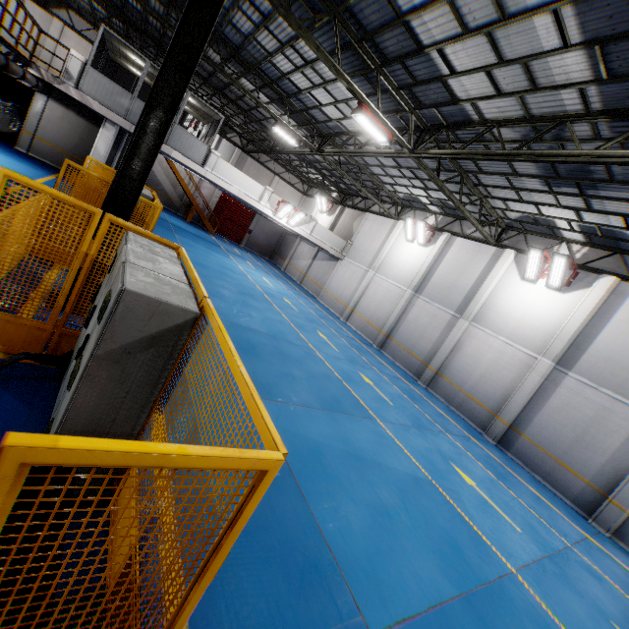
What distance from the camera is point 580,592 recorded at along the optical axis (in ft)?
20.5

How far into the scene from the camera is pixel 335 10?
341 inches

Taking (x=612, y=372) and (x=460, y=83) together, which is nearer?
(x=460, y=83)

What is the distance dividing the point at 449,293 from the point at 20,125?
27.6 metres

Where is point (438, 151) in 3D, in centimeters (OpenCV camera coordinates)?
(420, -550, 1063)

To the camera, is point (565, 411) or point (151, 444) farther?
point (565, 411)

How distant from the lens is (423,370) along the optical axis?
16906 millimetres

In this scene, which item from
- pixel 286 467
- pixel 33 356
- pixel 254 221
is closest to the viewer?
pixel 33 356

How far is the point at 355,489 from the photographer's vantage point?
5418mm

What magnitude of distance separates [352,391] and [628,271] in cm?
1152

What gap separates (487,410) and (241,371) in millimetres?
14955

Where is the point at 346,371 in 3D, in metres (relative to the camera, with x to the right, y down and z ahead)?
(1.17, 2.11, 11.56)

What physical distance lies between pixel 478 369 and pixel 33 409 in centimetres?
1571

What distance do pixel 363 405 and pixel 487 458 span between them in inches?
216

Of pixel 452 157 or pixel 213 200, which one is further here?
pixel 213 200

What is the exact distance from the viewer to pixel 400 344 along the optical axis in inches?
730

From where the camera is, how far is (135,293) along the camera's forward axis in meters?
2.41

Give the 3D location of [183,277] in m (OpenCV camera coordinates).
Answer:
(-1.42, -0.40, 3.40)

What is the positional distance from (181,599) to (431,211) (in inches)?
851

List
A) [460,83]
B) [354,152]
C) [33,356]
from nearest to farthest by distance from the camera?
[33,356]
[460,83]
[354,152]

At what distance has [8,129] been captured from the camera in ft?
58.1

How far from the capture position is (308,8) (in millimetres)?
9164

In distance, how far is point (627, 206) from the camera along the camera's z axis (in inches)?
385
